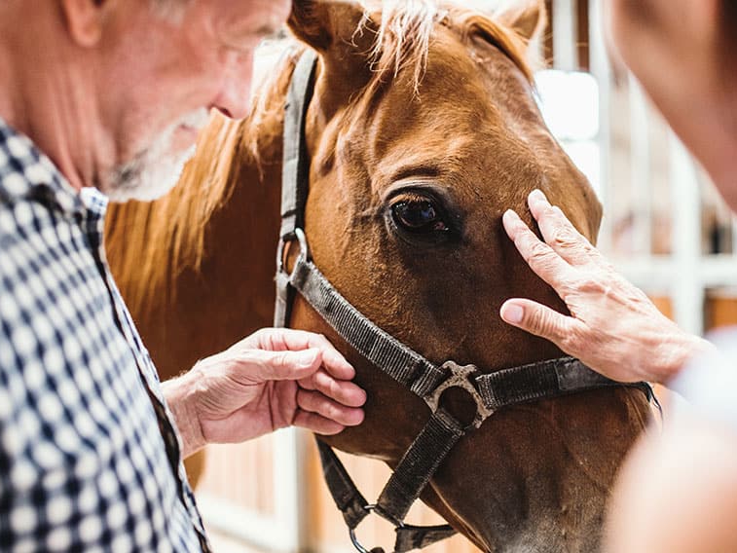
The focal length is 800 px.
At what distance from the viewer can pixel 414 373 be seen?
3.63ft

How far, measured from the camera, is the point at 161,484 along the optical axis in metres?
0.70

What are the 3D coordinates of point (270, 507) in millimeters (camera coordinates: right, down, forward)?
(-518, 1218, 4226)

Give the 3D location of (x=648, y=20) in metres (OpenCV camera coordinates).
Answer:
(0.17, -0.15, 0.47)

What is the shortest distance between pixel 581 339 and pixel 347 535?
2.87 meters

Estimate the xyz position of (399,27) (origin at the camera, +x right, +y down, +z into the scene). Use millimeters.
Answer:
(47, -375, 1210)

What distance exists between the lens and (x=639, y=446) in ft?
3.47

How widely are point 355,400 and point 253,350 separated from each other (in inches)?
6.4

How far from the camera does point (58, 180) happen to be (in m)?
0.71

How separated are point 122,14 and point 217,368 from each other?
536 mm

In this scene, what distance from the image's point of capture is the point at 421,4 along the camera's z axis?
49.1 inches

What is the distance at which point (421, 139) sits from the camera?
1.13m

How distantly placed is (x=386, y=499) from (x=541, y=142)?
57 centimetres

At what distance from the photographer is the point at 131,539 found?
64 centimetres

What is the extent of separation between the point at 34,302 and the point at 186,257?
0.78 m

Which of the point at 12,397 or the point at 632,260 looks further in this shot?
the point at 632,260

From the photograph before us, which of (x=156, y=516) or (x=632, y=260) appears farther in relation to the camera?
(x=632, y=260)

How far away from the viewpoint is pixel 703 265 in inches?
106

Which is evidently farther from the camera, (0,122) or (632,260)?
(632,260)

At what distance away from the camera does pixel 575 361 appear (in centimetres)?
105

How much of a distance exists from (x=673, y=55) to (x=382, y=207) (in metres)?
0.69

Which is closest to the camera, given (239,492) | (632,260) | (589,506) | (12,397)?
(12,397)

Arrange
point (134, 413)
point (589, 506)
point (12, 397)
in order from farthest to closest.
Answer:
point (589, 506), point (134, 413), point (12, 397)
